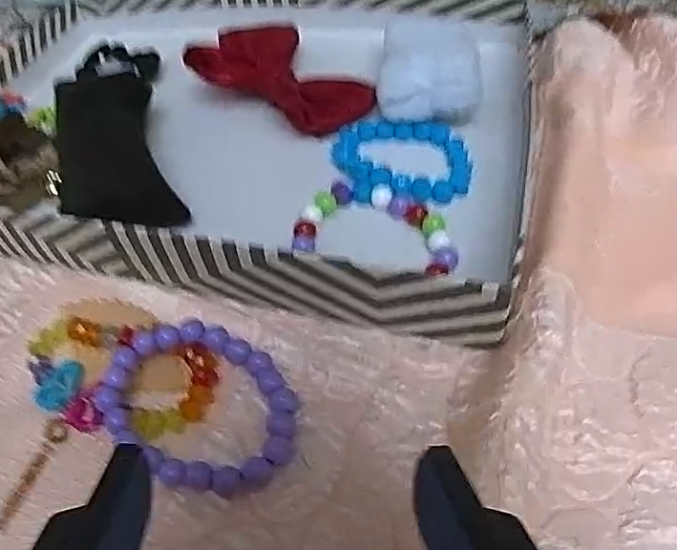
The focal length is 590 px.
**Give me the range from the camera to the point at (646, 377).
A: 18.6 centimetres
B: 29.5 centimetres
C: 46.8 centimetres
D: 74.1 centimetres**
A

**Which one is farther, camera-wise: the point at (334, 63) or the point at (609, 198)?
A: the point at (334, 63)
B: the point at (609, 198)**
A

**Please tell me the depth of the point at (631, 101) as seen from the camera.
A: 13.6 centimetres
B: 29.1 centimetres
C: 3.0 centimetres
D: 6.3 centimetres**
B

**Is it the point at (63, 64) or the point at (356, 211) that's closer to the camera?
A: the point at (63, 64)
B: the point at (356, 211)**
B

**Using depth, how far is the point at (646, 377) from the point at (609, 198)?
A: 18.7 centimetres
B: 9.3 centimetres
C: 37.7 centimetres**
B

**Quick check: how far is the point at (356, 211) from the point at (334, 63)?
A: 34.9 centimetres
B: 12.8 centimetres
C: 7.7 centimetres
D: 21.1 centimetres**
B

